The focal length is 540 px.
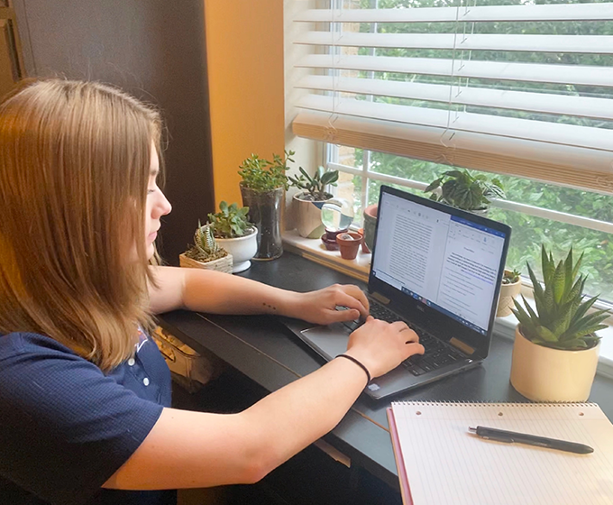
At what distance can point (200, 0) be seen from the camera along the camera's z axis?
1.76 meters

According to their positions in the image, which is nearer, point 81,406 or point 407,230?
point 81,406

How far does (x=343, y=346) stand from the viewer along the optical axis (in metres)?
1.08

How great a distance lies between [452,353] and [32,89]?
845 mm

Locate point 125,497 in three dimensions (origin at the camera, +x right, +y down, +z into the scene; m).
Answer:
(-0.31, 0.42, 0.91)

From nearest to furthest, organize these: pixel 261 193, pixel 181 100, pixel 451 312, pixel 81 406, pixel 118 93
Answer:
pixel 81 406
pixel 118 93
pixel 451 312
pixel 261 193
pixel 181 100

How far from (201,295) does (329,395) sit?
51cm

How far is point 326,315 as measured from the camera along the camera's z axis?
1172mm

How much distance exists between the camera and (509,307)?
1169 mm

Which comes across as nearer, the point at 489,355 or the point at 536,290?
the point at 536,290

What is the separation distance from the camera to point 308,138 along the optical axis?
167 cm

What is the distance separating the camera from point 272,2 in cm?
157

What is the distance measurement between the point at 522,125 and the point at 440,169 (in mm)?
318

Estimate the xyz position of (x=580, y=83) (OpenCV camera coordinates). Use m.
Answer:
(0.53, -0.33, 1.04)

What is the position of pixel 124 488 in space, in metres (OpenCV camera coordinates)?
(-0.24, 0.32, 0.72)

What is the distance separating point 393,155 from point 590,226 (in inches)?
22.0

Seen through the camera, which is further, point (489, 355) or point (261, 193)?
point (261, 193)

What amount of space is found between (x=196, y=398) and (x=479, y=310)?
2.84ft

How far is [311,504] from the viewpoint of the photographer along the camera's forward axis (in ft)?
4.26

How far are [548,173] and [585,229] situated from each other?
19 centimetres

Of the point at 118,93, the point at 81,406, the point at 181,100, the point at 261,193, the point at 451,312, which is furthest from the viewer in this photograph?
the point at 181,100

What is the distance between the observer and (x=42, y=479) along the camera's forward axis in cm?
70

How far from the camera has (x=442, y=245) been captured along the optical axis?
41.7 inches
